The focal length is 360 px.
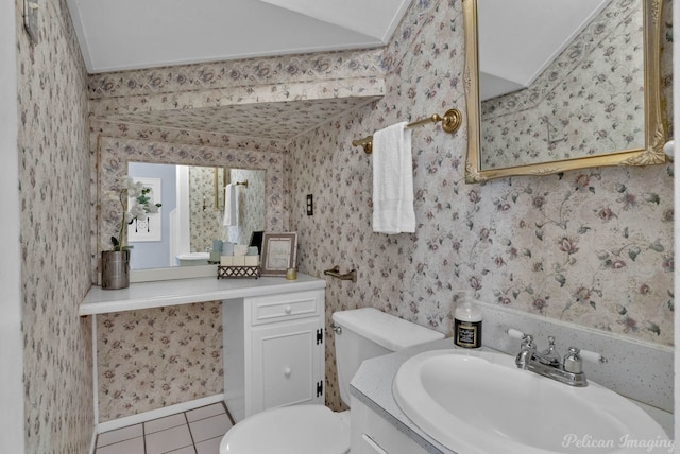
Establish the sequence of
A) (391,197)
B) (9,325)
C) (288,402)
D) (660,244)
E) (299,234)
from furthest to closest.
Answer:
(299,234) → (288,402) → (391,197) → (660,244) → (9,325)

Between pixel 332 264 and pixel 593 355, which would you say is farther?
pixel 332 264

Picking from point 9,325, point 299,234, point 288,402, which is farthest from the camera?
point 299,234

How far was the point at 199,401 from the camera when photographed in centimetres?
238

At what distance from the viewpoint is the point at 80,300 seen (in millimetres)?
1598

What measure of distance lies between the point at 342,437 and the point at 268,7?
1.70 meters

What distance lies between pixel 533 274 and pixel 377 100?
1.11 meters

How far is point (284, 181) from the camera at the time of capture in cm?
266

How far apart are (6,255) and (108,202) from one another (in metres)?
1.62

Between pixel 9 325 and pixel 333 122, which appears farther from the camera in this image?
pixel 333 122

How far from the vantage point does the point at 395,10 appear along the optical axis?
5.13 ft

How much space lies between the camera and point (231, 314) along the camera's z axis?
7.28ft

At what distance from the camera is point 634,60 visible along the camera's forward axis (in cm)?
84

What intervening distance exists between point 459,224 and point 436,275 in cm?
24

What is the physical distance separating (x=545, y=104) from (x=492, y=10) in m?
0.40

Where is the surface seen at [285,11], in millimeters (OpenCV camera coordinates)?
(-218, -861, 1423)

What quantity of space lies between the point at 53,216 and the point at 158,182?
1.22 meters

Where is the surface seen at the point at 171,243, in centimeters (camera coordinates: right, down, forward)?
(-106, 10, 226)

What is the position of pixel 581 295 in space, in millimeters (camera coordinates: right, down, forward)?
(661, 187, 978)

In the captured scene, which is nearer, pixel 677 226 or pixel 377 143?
pixel 677 226

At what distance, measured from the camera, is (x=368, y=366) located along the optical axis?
1.07m

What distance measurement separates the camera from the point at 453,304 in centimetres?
136

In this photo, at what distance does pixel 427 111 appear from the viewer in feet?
4.80
